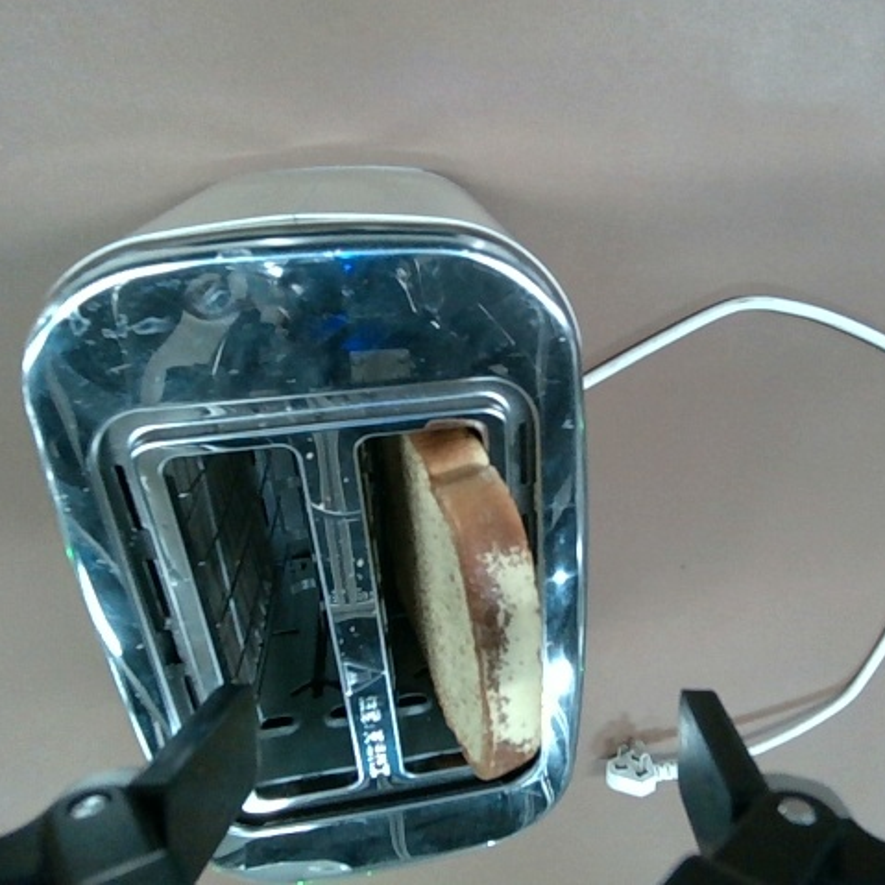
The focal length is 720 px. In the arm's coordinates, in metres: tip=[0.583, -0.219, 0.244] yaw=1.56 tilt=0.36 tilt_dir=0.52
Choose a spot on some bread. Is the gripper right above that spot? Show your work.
Bread: at (466, 569)
Where the gripper would land: (460, 631)
Offset right in the image ~ 0.002 m
Offset up in the image ~ 0.018 m
Image right, in the arm's axes = (cos(yaw), sin(yaw)) = (cos(1.56), sin(1.56)) = (0.011, 1.000)
Image up, in the arm's axes = (-sin(yaw), cos(yaw)) = (-1.000, 0.011)
Move = offset right * image right + offset up * image up = 0.002 * (0.011, 1.000) + 0.018 * (-1.000, 0.011) = (-0.018, 0.002) m
New position = tip + move = (0.583, -0.219) + (-0.018, 0.002) = (0.565, -0.217) m
Length of the move = sqrt((-0.018)**2 + 0.002**2) = 0.018 m
Lined up (within 0.02 m)? 0.018 < 0.02, so yes
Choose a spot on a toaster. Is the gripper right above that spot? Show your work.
Toaster: at (228, 363)
Where the gripper would land: (460, 631)
Offset right in the image ~ -0.053 m
Offset up in the image ~ 0.066 m
Image right, in the arm's axes = (cos(yaw), sin(yaw)) = (cos(1.56), sin(1.56)) = (0.011, 1.000)
Image up, in the arm's axes = (-sin(yaw), cos(yaw)) = (-1.000, 0.011)
Move = offset right * image right + offset up * image up = -0.053 * (0.011, 1.000) + 0.066 * (-1.000, 0.011) = (-0.067, -0.052) m
New position = tip + move = (0.583, -0.219) + (-0.067, -0.052) = (0.516, -0.271) m
Length of the move = sqrt((-0.067)**2 + (-0.052)**2) = 0.085 m
Lined up (within 0.02 m)? 0.085 >= 0.02, so no
